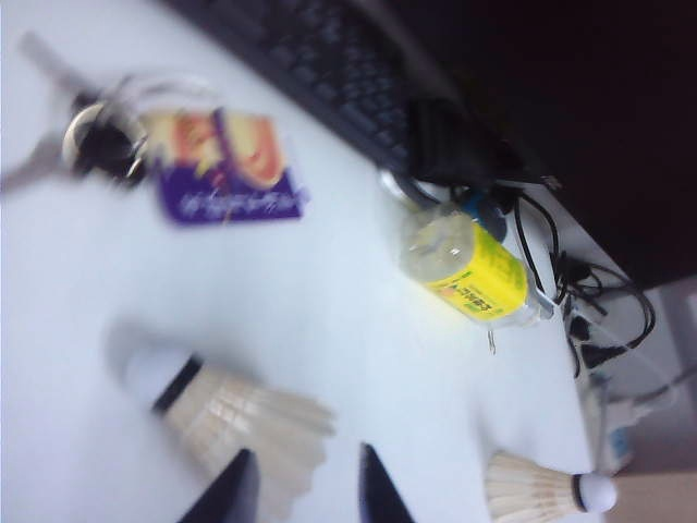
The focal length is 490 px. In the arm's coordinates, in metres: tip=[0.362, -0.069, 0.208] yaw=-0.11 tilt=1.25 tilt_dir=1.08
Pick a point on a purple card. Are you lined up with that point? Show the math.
Purple card: pixel (222, 173)
Spot straight below the gripper: (36, 508)
Error right in the image ≈ 0.031 m
Error up in the image ≈ 0.170 m
Image right, in the arm's axes = (cos(yaw), sin(yaw)) = (cos(-0.11), sin(-0.11)) = (0.994, -0.110)
Image up, in the arm's axes = (-sin(yaw), cos(yaw)) = (0.110, 0.994)
Move = error right × image right + error up × image up = 0.031 × (0.994, -0.110) + 0.170 × (0.110, 0.994) = (0.050, 0.166) m
Target = tip + move = (0.362, -0.069) + (0.050, 0.166) = (0.412, 0.097) m
Length of the move = √(0.050² + 0.166²) = 0.173 m
Lined up (within 0.02 m)? 0.173 ≥ 0.02, so no
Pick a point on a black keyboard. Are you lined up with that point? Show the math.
Black keyboard: pixel (317, 65)
Spot straight below the gripper: (36, 508)
Error right in the image ≈ 0.068 m
Error up in the image ≈ 0.279 m
Image right, in the arm's axes = (cos(yaw), sin(yaw)) = (cos(-0.11), sin(-0.11)) = (0.994, -0.110)
Image up, in the arm's axes = (-sin(yaw), cos(yaw)) = (0.110, 0.994)
Move = error right × image right + error up × image up = 0.068 × (0.994, -0.110) + 0.279 × (0.110, 0.994) = (0.098, 0.270) m
Target = tip + move = (0.362, -0.069) + (0.098, 0.270) = (0.460, 0.201) m
Length of the move = √(0.098² + 0.270²) = 0.287 m
Lined up (within 0.02 m)? 0.287 ≥ 0.02, so no
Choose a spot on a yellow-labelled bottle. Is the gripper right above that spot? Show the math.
Yellow-labelled bottle: pixel (474, 268)
Spot straight below the gripper: (36, 508)
Error right in the image ≈ 0.224 m
Error up in the image ≈ 0.183 m
Image right, in the arm's axes = (cos(yaw), sin(yaw)) = (cos(-0.11), sin(-0.11)) = (0.994, -0.110)
Image up, in the arm's axes = (-sin(yaw), cos(yaw)) = (0.110, 0.994)
Move = error right × image right + error up × image up = 0.224 × (0.994, -0.110) + 0.183 × (0.110, 0.994) = (0.243, 0.157) m
Target = tip + move = (0.362, -0.069) + (0.243, 0.157) = (0.605, 0.088) m
Length of the move = √(0.243² + 0.157²) = 0.289 m
Lined up (within 0.02 m)? 0.289 ≥ 0.02, so no
